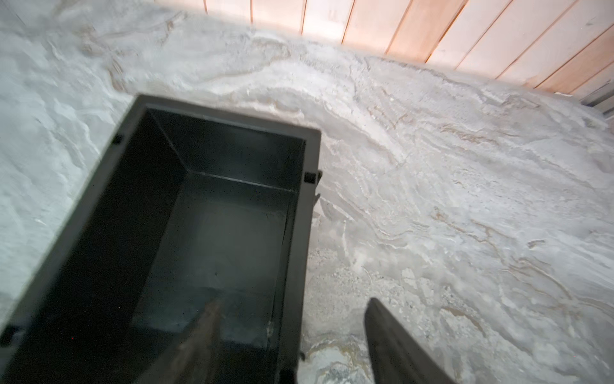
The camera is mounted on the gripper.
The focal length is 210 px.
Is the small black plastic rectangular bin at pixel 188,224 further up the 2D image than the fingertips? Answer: yes
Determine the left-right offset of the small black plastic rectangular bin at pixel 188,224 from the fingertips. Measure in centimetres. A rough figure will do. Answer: 9 to the left
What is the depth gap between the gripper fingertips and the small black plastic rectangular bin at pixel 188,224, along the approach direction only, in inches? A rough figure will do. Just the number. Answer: 3
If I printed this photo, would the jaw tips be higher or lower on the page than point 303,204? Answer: lower
